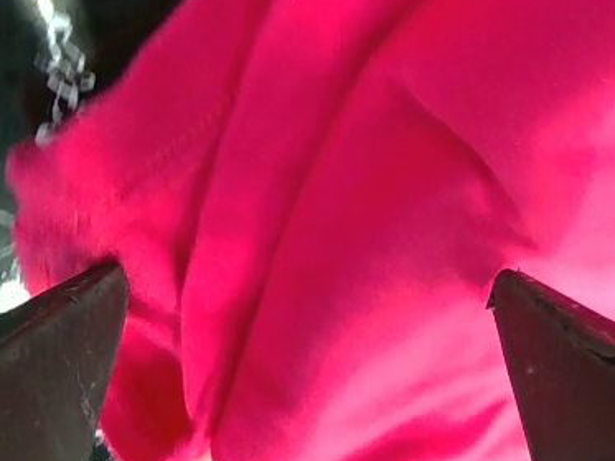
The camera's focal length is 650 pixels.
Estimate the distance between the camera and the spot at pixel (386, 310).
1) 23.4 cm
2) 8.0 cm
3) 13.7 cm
3) 13.7 cm
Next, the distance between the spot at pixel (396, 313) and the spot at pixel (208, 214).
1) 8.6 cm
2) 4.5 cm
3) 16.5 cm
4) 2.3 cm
2) 4.5 cm
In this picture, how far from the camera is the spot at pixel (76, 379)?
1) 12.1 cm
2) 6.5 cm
1) 12.1 cm
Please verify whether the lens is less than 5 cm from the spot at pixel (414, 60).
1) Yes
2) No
2) No
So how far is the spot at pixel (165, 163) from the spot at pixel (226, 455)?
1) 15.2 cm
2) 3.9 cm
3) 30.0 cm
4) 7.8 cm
4) 7.8 cm
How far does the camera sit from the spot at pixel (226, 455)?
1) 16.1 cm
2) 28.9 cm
1) 16.1 cm
